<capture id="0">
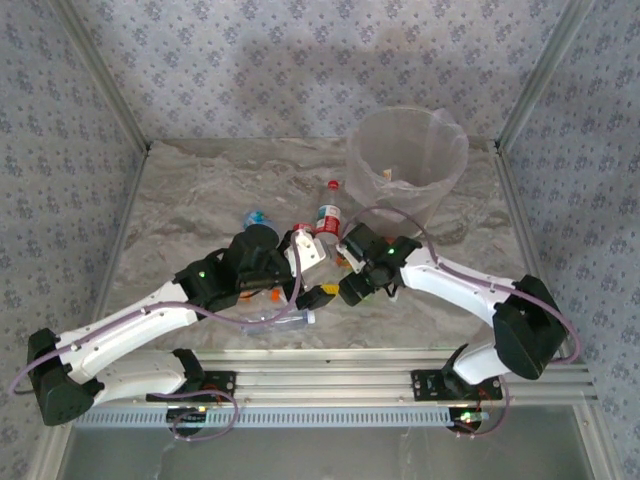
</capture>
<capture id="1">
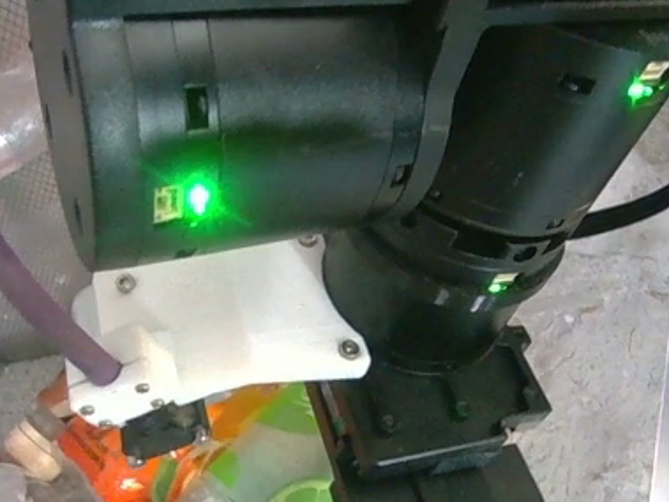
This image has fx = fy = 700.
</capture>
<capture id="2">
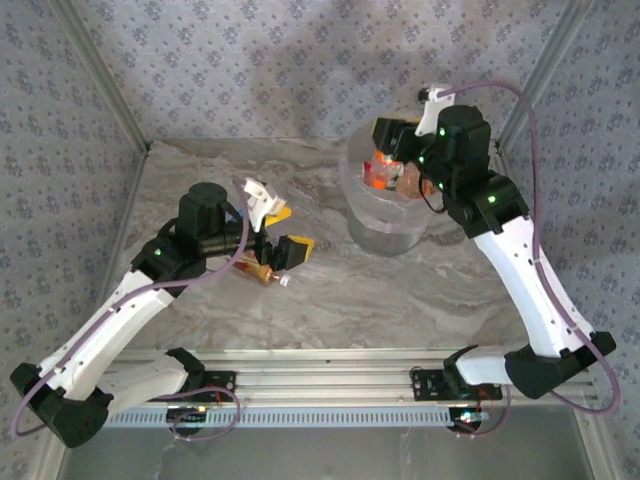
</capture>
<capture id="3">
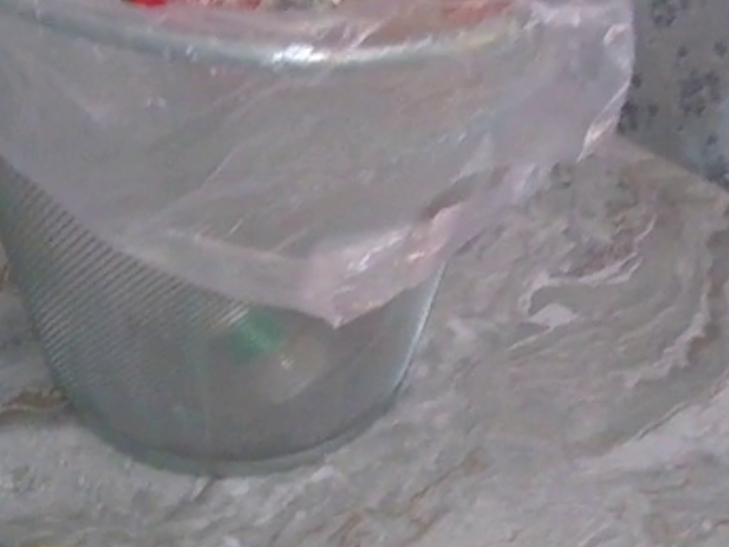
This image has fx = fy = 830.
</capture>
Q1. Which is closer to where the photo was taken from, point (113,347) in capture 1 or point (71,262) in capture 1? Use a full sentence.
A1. Of the two, point (113,347) in capture 1 and point (71,262) in capture 1, the one nearest the camera is point (113,347) in capture 1.

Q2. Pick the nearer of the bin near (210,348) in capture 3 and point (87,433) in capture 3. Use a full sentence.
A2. Of point (87,433) in capture 3 and the bin near (210,348) in capture 3, the one nearer the lens is the bin near (210,348) in capture 3.

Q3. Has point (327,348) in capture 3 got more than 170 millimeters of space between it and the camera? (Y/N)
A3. Y

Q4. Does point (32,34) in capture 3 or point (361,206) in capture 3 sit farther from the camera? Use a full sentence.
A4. When point (32,34) in capture 3 and point (361,206) in capture 3 are compared by camera distance, the farther is point (361,206) in capture 3.

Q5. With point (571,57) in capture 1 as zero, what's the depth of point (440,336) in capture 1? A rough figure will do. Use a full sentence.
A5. How much farther point (440,336) in capture 1 is than point (571,57) in capture 1 from the camera: 58 millimeters.

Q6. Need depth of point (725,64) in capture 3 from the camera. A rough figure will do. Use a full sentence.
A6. From the lens, point (725,64) in capture 3 is about 700 millimeters away.

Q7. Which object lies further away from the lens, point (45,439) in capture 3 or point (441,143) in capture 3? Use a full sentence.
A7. For point (45,439) in capture 3 versus point (441,143) in capture 3, the deeper object is point (45,439) in capture 3.

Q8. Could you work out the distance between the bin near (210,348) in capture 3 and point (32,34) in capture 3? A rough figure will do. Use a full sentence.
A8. The distance of the bin near (210,348) in capture 3 from point (32,34) in capture 3 is about 163 millimeters.

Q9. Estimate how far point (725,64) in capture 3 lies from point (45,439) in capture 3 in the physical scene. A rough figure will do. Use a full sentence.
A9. The real-world distance between point (45,439) in capture 3 and point (725,64) in capture 3 is approximately 604 millimeters.

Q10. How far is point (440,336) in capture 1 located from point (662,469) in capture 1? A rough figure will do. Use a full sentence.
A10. Point (440,336) in capture 1 and point (662,469) in capture 1 are 224 millimeters apart.

